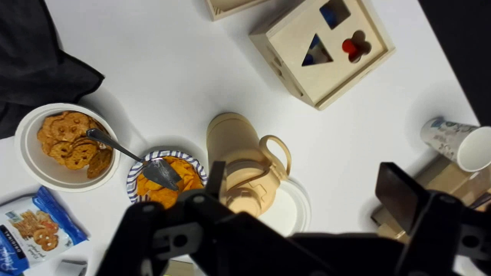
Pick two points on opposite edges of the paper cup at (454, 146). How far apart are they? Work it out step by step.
Actual size ≈ 7.8 cm
Opposite edges: (452, 161), (460, 122)
Size in pixels = sqrt((460 - 452)^2 + (161 - 122)^2) = 40 px
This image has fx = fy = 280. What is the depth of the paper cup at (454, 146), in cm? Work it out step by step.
Depth = focal length * actual size / size in pixels = 280 * 7.8 / 40 = 54.6 cm
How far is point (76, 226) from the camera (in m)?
0.567
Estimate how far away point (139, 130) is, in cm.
52.7
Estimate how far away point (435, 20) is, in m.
0.549
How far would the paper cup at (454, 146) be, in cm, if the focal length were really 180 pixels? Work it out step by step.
Depth = focal length * actual size / size in pixels = 180 * 7.8 / 40 = 35.1 cm
